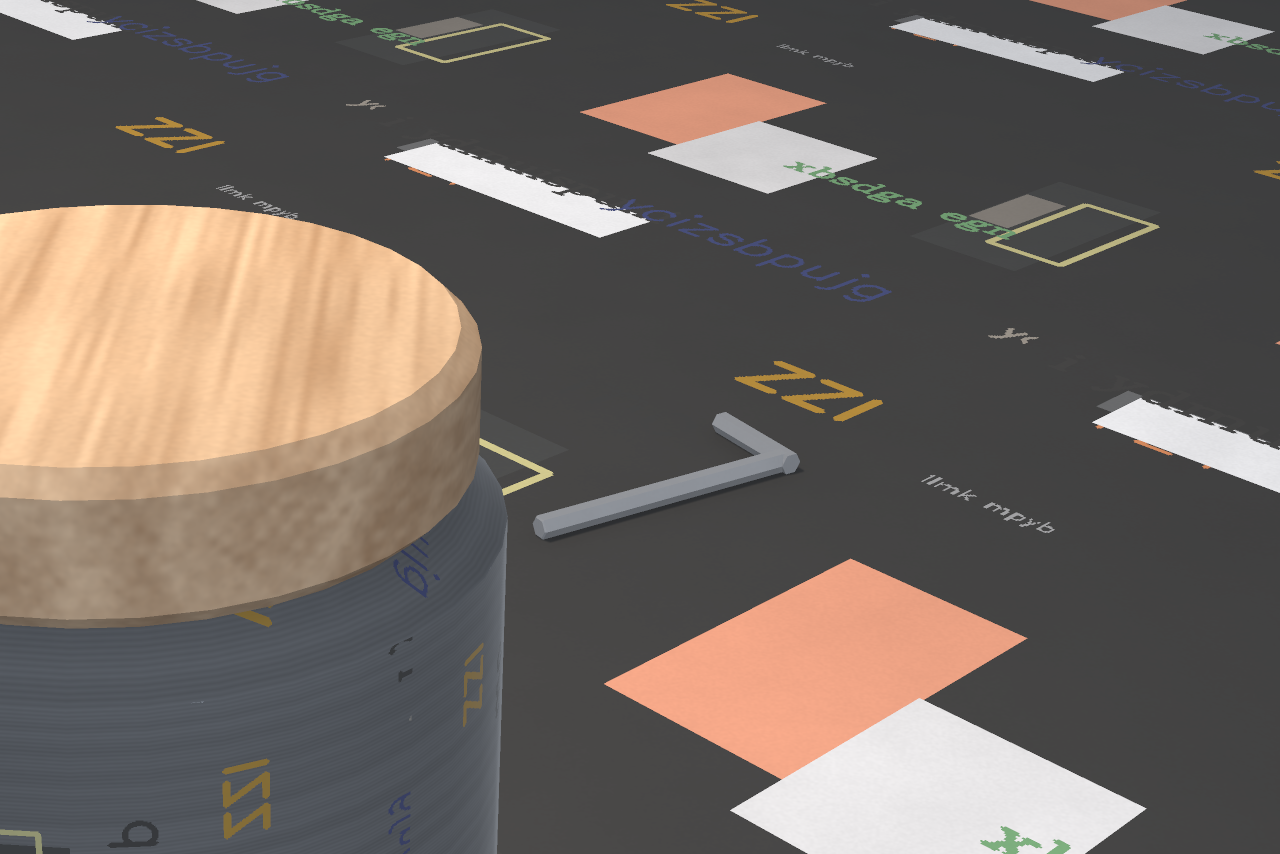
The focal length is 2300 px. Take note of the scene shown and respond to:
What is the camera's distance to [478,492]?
0.224m

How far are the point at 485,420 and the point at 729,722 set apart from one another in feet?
0.390

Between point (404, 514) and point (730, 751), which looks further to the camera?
point (730, 751)

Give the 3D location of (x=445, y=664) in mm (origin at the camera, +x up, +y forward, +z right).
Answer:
(-22, 211, -18)

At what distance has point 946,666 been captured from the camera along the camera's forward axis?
38.4cm

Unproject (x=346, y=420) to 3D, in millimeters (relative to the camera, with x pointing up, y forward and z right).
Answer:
(1, 197, -25)

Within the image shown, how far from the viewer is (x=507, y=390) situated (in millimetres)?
477

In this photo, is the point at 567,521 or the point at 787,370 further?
the point at 787,370

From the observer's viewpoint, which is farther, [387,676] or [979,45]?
[979,45]

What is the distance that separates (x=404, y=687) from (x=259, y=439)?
0.091ft

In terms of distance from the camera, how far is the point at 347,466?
0.195 meters

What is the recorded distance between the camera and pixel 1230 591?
0.414 meters

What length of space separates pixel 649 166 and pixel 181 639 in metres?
0.433

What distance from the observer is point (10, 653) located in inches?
7.55

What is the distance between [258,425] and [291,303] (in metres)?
0.028

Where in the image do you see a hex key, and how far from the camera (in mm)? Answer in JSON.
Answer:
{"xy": [679, 486], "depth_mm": 433}

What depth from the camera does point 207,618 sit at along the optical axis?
0.195 meters

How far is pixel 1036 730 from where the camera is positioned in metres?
0.367
